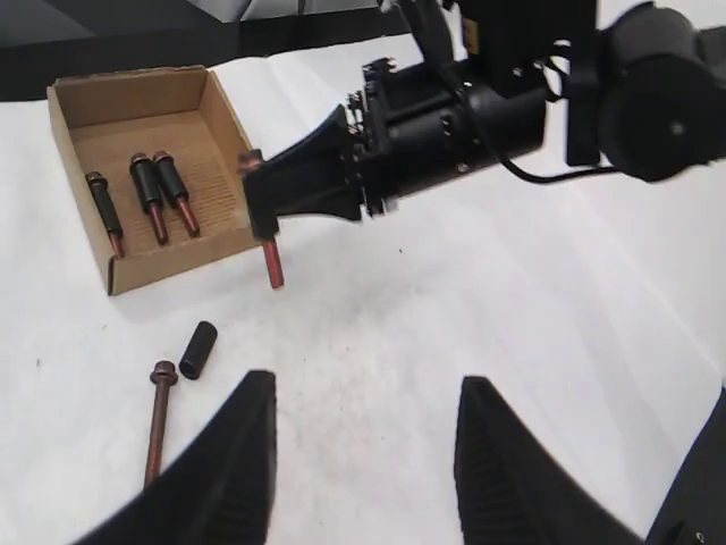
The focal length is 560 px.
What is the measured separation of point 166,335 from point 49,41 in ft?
1.042

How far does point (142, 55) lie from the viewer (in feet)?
1.778

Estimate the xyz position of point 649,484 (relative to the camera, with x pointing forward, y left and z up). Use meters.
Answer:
(0.458, -0.231, -0.190)

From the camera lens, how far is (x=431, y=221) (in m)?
0.557

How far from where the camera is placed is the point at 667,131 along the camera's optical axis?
260 mm

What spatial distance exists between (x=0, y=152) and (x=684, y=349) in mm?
644

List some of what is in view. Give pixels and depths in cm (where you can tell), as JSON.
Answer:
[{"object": "loose bolt", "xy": [155, 418], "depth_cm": 34.7}, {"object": "copper-coloured bolt", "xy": [272, 263]}, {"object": "open-topped cardboard box", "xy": [182, 259], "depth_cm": 40.0}, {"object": "black sleeve", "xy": [199, 349], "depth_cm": 37.6}]

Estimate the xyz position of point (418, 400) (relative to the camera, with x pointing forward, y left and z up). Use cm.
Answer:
(42.7, -4.1, -11.5)

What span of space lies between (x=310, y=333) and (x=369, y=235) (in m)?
0.124

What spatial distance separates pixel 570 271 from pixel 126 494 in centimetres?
56.8

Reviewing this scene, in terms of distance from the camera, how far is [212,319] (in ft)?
1.327

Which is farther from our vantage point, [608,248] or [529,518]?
[608,248]

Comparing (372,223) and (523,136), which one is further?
(372,223)

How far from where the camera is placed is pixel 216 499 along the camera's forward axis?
0.083 meters

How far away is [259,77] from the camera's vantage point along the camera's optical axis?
1.915 feet

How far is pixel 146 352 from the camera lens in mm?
373

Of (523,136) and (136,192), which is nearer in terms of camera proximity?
(523,136)

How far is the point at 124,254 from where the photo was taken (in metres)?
0.399
